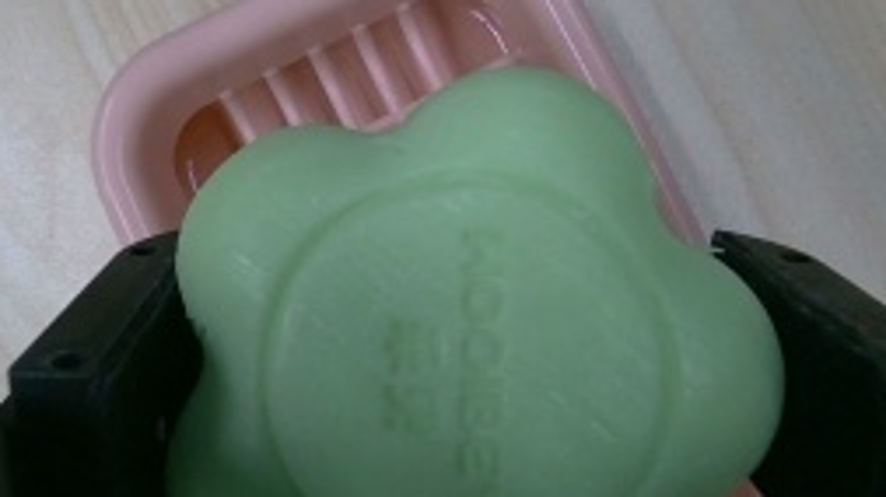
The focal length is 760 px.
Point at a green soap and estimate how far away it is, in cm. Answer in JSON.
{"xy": [488, 397], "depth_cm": 6.8}
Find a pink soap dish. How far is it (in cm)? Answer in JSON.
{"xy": [439, 1], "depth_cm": 13.2}
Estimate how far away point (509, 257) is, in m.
0.07
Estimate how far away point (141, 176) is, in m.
0.12
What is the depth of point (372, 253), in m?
0.07
